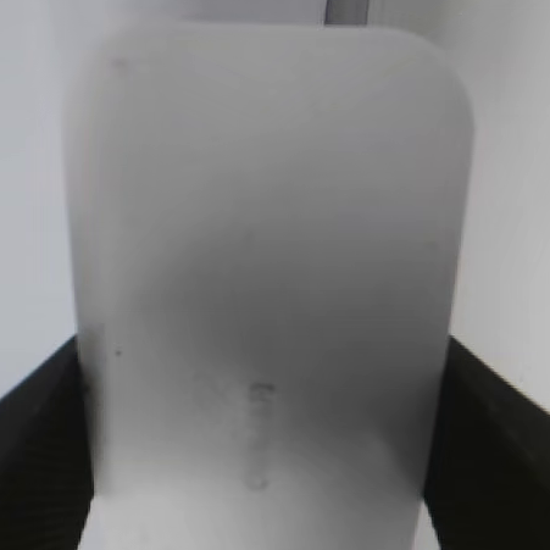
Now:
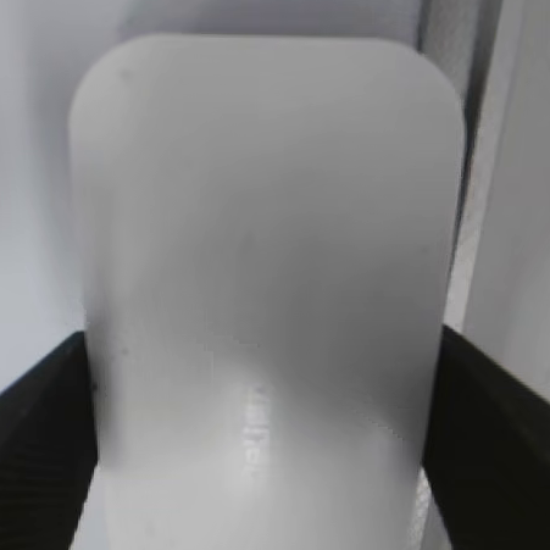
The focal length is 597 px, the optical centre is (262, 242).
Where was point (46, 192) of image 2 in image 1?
[105, 6]
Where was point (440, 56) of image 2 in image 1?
out of view
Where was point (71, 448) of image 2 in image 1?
on the gripper
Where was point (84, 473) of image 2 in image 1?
on the gripper
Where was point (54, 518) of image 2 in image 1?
on the gripper
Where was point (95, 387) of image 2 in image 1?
on the gripper
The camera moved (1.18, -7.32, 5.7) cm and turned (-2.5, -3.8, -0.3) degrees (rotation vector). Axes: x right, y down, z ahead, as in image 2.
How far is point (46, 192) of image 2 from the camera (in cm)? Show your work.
In image 1: (105, 6)
Lens distortion: small
With the camera's turn undone = (105, 6) rotated by (2.5, 3.8, 0.3) degrees = (146, -22)
Shift in y = -22 - 192 = -214 px
Pixels from centre = -22 - 242 = -264 px
Depth = (focal length * move down - pixels from centre * move ahead) / shift = (597 * (-7.32) - (-264) * 5.7) / (-214) = (-4370.04 - (-1504.8)) / (-214) = -2865.24 / (-214) = 13.4 cm
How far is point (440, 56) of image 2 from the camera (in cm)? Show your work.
In image 1: out of view, so can't triangulate
Depth ≈ 12.2 cm
